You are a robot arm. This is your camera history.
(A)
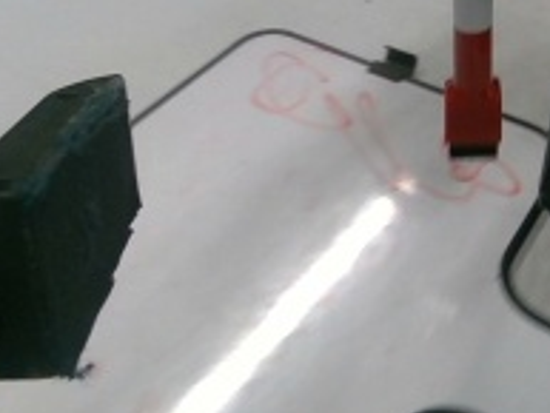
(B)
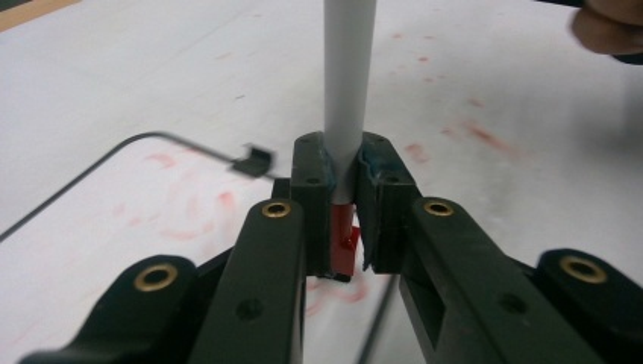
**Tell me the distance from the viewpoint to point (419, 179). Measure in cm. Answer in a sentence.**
The camera is 17.3 centimetres from point (419, 179).

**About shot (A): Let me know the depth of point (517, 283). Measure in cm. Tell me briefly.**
About 20.3 centimetres.

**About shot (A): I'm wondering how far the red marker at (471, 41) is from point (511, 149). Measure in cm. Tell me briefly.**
Somewhere around 8.7 centimetres.

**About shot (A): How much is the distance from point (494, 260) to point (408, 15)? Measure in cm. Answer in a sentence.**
It's about 15.9 centimetres.

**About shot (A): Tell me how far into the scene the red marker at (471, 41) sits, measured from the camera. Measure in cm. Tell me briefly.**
16.5 centimetres from the camera.

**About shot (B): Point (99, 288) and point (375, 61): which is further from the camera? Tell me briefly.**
Farther: point (375, 61)

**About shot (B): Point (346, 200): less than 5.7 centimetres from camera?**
no

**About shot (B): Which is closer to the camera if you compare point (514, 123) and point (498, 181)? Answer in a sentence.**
Point (498, 181) sits closer.

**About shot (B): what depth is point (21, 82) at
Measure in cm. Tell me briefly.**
Close to 22.8 centimetres.

